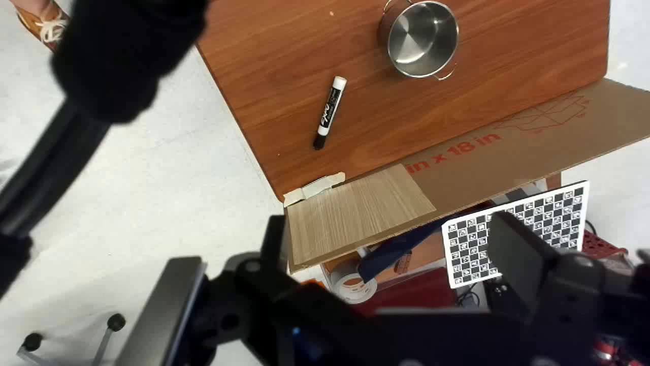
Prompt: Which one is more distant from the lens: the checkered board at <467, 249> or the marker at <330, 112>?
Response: The checkered board.

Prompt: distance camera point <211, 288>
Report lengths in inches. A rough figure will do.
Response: 4 in.

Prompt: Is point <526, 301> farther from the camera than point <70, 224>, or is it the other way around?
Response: Point <70, 224>.

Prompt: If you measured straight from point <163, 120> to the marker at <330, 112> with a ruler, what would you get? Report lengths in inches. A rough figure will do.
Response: 39 in.

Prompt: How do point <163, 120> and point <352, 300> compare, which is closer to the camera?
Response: Point <352, 300>.

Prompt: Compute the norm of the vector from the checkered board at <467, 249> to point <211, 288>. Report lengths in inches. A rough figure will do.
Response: 27 in.

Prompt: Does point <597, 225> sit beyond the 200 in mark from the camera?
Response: No.

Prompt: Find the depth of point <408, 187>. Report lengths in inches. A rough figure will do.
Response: 22 in.

